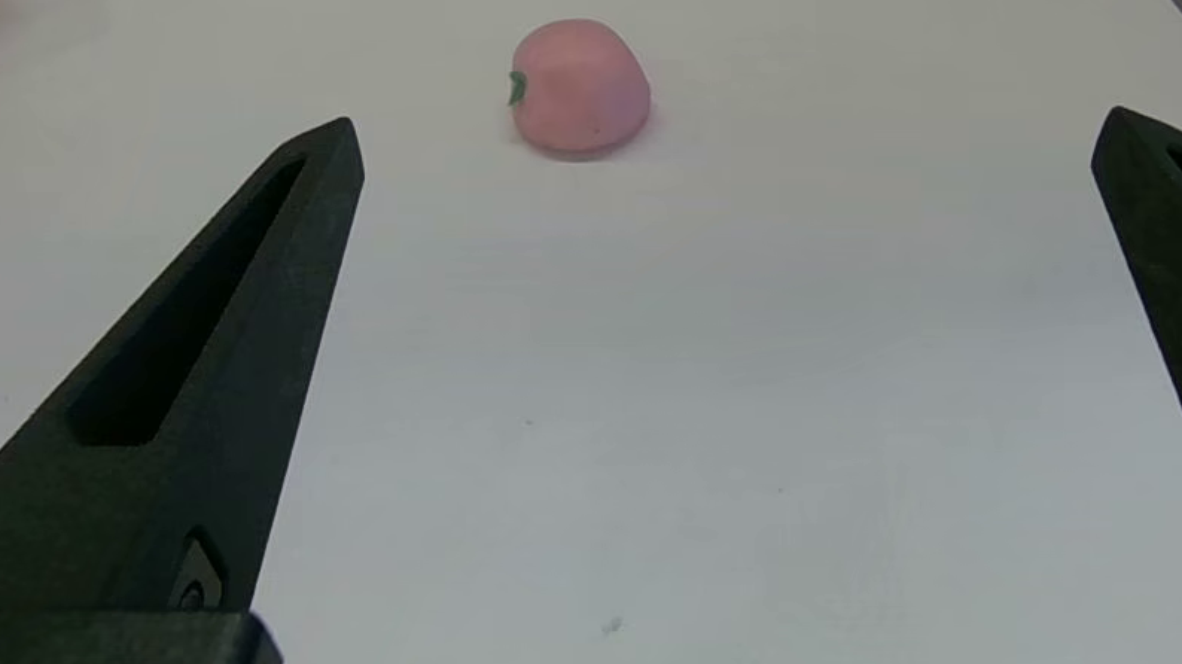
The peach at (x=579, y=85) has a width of 6 cm.
